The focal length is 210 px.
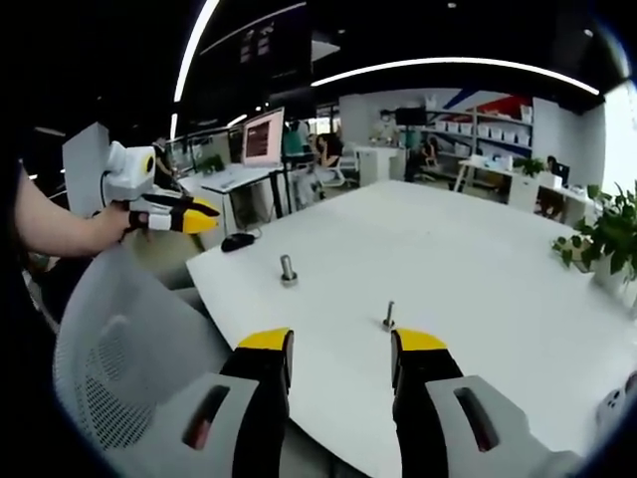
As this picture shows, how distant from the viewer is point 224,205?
6.048ft

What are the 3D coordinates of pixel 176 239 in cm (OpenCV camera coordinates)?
(-239.0, 2.0, 256.2)

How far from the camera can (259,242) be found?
62.8cm

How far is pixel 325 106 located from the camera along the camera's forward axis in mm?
5303

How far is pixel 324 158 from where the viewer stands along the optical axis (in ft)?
7.996

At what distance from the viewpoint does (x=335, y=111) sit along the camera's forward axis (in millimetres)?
5334

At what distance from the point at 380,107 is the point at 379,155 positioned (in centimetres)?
283.0

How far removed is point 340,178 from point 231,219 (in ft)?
4.880

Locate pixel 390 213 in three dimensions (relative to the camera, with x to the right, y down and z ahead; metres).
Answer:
(0.214, -0.092, 0.766)

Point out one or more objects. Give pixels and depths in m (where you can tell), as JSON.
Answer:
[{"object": "potted plant", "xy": [607, 239]}, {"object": "black mouse", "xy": [237, 241], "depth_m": 0.596}, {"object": "white table", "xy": [468, 259], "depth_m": 0.464}, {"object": "thin threaded stud", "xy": [388, 316], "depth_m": 0.312}, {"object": "grey mesh chair", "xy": [119, 349]}]

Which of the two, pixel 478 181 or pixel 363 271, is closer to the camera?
pixel 363 271

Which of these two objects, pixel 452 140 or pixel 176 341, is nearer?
pixel 176 341

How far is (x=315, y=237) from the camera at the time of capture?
62.8 cm

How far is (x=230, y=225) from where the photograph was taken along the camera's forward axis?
77.04 inches

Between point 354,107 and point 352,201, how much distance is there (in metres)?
5.507

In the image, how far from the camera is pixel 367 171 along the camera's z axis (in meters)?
3.596

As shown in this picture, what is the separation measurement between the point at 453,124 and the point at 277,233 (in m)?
5.424

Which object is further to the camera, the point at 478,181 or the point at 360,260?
the point at 478,181
